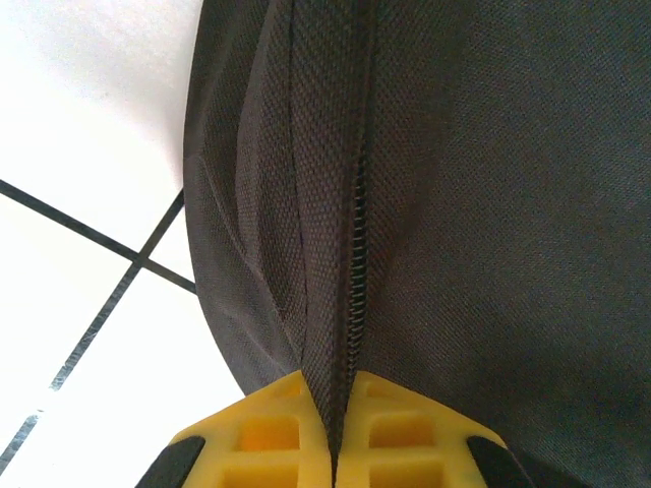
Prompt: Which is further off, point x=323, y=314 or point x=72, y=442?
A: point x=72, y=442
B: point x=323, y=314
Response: A: point x=72, y=442

